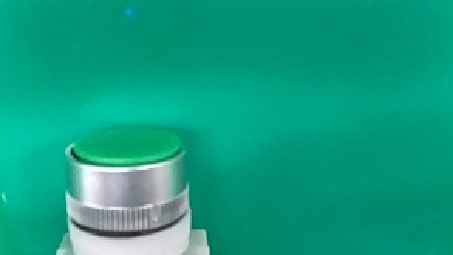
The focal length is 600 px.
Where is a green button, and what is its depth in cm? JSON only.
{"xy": [118, 146], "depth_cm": 13.6}
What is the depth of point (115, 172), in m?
0.127
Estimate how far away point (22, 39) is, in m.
0.142
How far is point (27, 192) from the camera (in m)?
0.154
